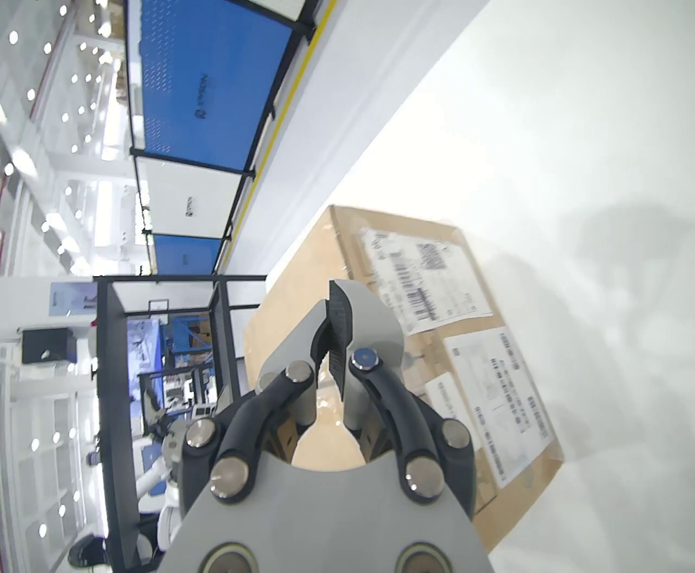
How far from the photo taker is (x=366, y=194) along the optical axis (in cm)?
40.7

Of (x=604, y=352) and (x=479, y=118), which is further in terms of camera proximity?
(x=479, y=118)

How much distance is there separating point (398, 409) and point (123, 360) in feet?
3.68

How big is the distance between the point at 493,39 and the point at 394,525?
0.36m

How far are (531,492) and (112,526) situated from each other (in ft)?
2.81

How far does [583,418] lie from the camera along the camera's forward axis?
0.20 meters

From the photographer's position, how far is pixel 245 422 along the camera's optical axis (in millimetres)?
67

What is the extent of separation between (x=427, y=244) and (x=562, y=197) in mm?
113

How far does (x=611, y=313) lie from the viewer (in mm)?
183

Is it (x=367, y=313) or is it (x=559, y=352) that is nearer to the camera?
(x=367, y=313)

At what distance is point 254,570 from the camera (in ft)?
0.14

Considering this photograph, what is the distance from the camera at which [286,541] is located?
0.04m

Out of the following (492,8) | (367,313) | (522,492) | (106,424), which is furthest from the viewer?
(106,424)

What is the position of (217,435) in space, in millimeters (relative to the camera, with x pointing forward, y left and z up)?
(66, 33, -40)

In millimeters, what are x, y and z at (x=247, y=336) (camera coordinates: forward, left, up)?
(407, 149, -85)

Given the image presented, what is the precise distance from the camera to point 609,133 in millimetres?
174

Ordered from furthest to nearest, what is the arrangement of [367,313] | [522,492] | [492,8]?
[492,8] > [522,492] > [367,313]

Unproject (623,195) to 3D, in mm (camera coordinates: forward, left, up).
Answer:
(172, -200, 62)

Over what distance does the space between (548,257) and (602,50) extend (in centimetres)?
16.2

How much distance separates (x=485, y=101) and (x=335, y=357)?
0.29 m

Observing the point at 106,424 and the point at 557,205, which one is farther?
the point at 106,424

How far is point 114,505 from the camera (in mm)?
562

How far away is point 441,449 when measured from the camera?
0.07m
